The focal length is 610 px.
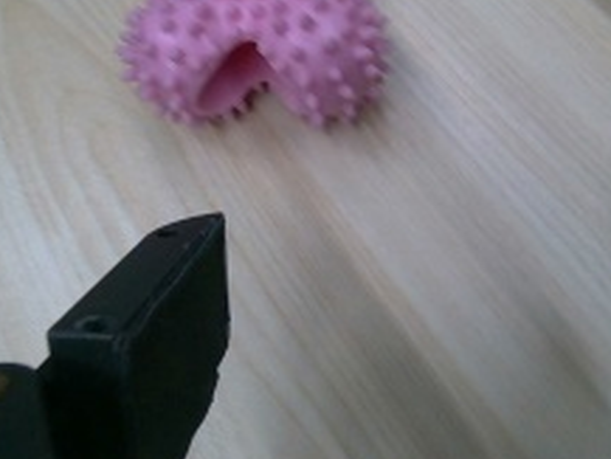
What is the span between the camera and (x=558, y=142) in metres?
0.136

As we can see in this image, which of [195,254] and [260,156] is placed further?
[260,156]

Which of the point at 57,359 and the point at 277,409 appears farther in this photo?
the point at 277,409

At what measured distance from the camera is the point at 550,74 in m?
0.141

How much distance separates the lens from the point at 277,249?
0.464ft

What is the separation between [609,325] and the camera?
0.123m

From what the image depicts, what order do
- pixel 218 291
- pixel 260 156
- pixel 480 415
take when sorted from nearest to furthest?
pixel 218 291
pixel 480 415
pixel 260 156

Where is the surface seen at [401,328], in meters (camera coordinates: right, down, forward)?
(0.021, 0.021, 0.131)

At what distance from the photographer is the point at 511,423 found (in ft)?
0.398

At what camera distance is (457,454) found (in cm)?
12.2

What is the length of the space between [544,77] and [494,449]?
0.281ft

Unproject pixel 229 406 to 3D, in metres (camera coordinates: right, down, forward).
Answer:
(-0.015, 0.037, 0.133)

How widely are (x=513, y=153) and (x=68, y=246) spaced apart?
0.349 ft

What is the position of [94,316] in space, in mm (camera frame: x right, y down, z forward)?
(-22, 9, 69)

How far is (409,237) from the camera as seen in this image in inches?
5.36

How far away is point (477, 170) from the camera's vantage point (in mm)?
138

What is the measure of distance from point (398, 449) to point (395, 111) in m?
0.076

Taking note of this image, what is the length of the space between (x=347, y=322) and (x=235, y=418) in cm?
3.1

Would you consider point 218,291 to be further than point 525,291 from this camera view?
No

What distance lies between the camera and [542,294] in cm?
12.7

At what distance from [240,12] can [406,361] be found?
8.1cm

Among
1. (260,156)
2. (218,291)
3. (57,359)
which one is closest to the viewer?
(57,359)
